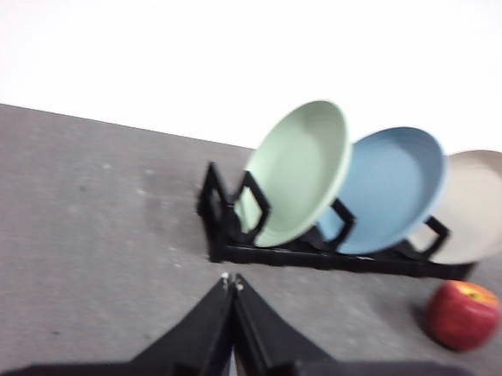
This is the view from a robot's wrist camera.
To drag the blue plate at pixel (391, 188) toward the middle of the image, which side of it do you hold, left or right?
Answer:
Left.
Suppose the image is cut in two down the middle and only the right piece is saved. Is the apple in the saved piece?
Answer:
Yes.
